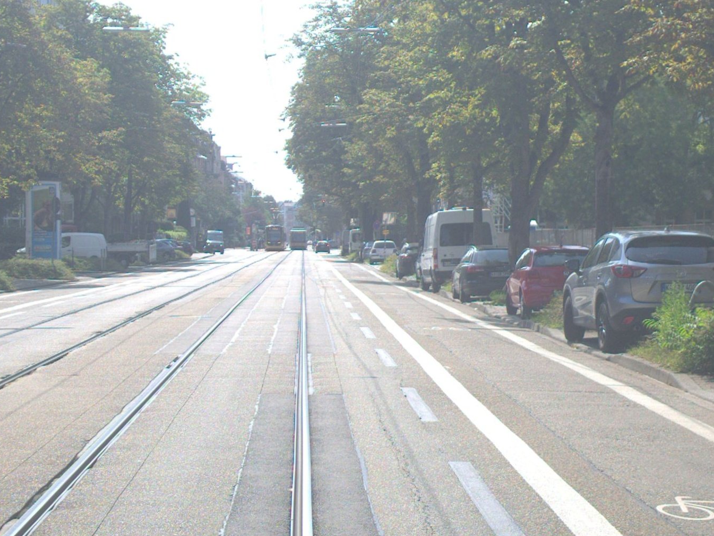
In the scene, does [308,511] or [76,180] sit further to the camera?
[76,180]

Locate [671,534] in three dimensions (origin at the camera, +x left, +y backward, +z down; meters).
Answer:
(-1.61, -9.31, 1.35)

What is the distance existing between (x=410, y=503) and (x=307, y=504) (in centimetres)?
59

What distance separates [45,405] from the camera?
51.8ft

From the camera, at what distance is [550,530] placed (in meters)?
9.36

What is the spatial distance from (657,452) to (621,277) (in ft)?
38.9

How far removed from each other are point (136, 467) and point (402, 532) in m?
2.98

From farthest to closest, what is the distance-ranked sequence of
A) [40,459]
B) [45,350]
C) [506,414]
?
[45,350] → [506,414] → [40,459]

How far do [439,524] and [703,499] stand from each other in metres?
2.15

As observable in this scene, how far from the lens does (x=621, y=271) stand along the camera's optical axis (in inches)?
979

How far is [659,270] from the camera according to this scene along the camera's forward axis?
947 inches

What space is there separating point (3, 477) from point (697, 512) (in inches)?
166

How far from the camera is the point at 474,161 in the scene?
61.8 m

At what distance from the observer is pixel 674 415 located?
16043mm

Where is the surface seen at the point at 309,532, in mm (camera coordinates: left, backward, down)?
(247, -9506, 1371)

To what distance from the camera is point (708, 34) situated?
66.5 feet

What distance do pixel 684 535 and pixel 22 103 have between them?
5627 cm

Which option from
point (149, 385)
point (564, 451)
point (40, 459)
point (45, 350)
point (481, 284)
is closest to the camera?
point (40, 459)

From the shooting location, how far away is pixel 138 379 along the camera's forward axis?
18539 mm

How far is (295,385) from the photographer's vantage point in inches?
709

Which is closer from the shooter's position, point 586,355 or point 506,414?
point 506,414

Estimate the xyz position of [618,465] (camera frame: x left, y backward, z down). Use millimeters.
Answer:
(-1779, -12401, 1335)

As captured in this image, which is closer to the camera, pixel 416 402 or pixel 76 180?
pixel 416 402
